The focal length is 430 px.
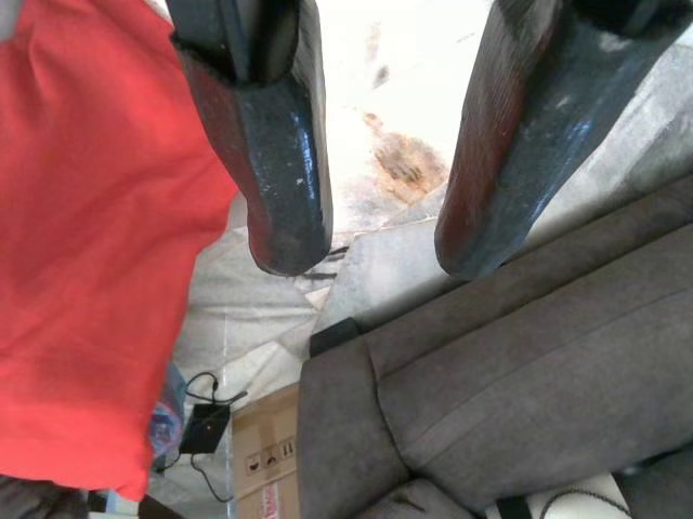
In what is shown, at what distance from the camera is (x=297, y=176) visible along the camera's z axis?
0.062m

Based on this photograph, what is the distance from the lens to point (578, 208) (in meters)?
1.009

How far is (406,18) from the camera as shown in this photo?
2.165 feet

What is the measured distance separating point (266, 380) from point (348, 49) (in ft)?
2.881

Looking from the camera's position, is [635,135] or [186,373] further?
[186,373]

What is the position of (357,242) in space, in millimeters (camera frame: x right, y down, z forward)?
(17, -47, 935)

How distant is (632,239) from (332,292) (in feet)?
2.128

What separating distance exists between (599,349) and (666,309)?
134mm

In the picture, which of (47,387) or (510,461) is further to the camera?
(510,461)

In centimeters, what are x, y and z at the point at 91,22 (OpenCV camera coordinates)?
(-29.9, -28.0, 48.5)

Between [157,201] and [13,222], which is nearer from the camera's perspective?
[13,222]

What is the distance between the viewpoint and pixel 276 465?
3.578 ft

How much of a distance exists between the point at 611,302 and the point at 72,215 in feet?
2.760

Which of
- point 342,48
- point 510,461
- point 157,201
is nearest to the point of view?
point 157,201

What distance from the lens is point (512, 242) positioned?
0.264 ft

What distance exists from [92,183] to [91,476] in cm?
28.7

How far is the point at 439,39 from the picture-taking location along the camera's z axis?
0.691 metres

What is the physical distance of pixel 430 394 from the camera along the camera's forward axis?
0.817m

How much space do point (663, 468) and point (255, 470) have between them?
38.18 inches

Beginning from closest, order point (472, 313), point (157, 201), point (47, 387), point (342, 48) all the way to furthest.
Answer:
1. point (47, 387)
2. point (157, 201)
3. point (342, 48)
4. point (472, 313)

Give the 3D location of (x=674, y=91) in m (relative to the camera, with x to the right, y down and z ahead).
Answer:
(0.660, -0.353, 0.855)

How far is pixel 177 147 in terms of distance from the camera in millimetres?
539

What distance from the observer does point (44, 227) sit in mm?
378
